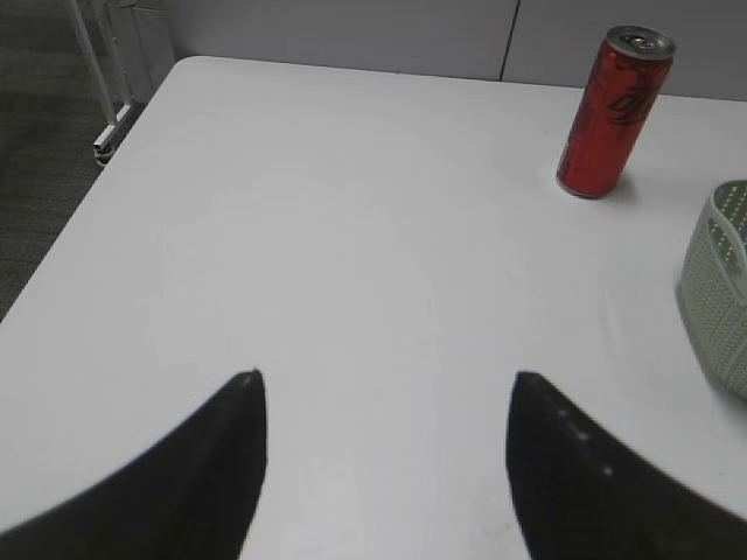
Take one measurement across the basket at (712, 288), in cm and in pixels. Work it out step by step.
True size: about 12.9 cm
Opposite edges: (712, 193), (712, 375)
Size in pixels = 375 - 193 = 182 px
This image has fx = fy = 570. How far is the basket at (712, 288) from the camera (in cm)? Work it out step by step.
Depth = focal length * true size / size in pixels = 570 * 12.9 / 182 = 40.4 cm
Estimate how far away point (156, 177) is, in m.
0.544
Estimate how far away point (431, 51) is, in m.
0.675
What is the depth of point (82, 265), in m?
0.464
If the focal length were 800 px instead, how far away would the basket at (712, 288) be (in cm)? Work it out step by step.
Depth = focal length * true size / size in pixels = 800 * 12.9 / 182 = 56.7 cm
